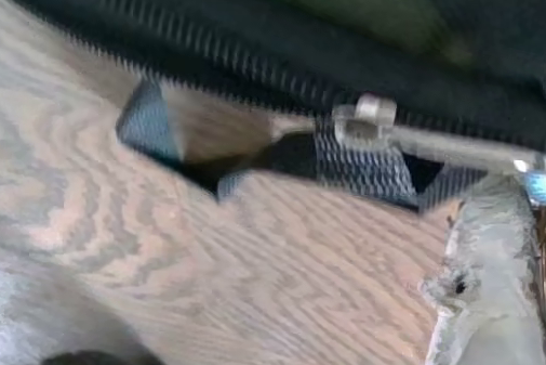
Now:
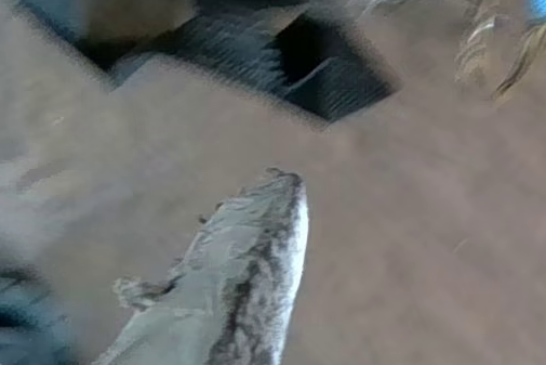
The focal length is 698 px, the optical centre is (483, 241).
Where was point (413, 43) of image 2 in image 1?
hidden
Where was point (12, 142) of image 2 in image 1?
[125, 240]
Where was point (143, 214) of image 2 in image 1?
[256, 296]
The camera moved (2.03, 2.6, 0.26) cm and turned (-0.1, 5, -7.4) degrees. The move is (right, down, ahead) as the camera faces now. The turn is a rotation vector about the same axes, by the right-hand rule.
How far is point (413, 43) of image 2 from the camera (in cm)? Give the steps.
Match in image 1: hidden, so can't triangulate
Depth ≈ 27.1 cm
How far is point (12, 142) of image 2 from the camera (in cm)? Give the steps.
Match in image 1: (125, 240)
Lens distortion: small
With the camera's turn undone = (125, 240) rotated by (0.1, -5, 7.4) degrees = (48, 186)
Disparity in y = 186 - 142 = 44 px
Pixels from centre = 186 - 241 = -55 px
Depth = (focal length · move down - pixels from centre · move ahead) / disparity = (698 · 2.6 - (-55) · 0.26) / 44 = (1814.8 - (-14.3)) / 44 = 1829.1 / 44 = 41.6 cm
